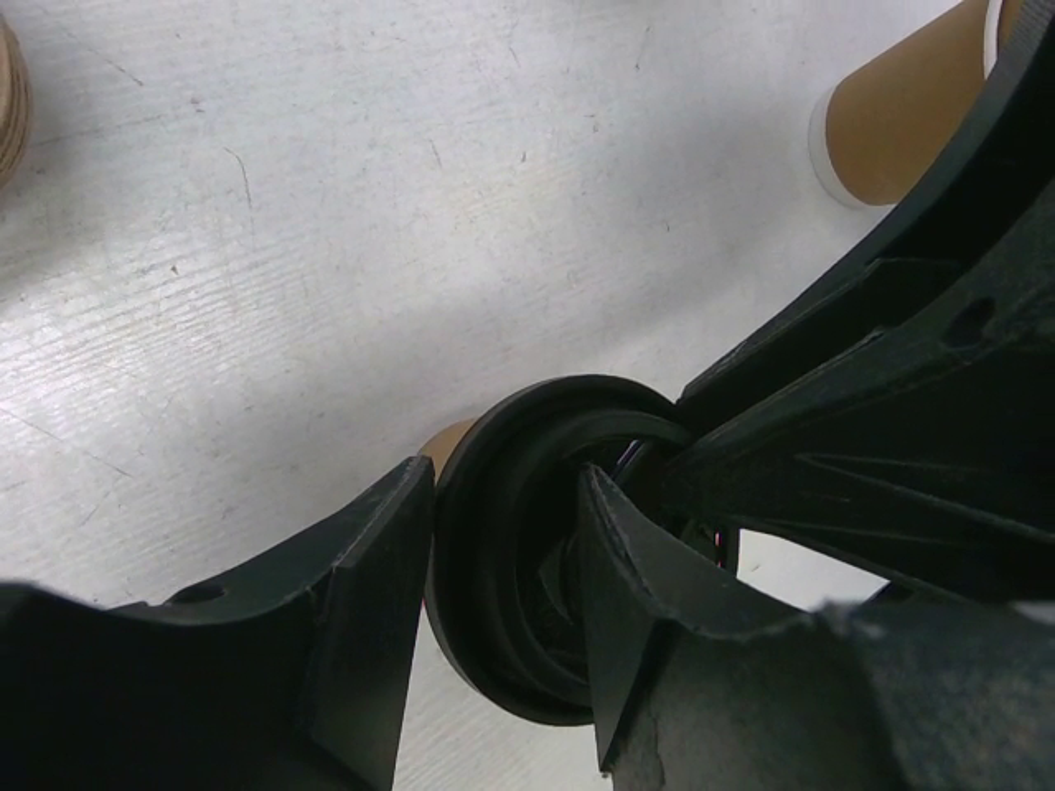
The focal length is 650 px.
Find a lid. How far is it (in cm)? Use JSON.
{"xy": [503, 542], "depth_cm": 14.1}
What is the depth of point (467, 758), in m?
0.25
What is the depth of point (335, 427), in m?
0.23
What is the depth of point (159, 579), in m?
0.20
